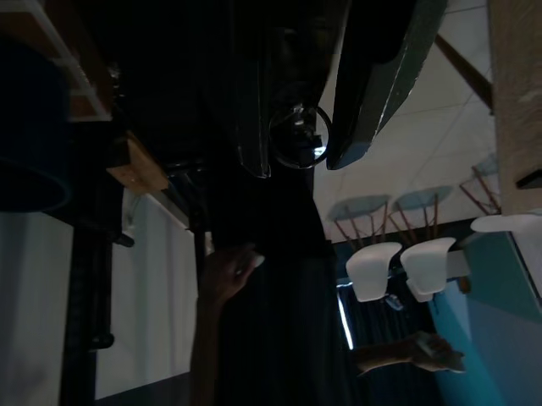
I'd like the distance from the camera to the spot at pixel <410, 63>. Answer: 6.5cm.
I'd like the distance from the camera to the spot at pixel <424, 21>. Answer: 5.9cm.
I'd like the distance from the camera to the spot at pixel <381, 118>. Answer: 7.7cm.
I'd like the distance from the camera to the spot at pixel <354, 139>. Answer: 8.3cm.
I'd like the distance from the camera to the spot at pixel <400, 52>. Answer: 6.3cm.
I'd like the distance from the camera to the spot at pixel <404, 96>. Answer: 7.2cm.
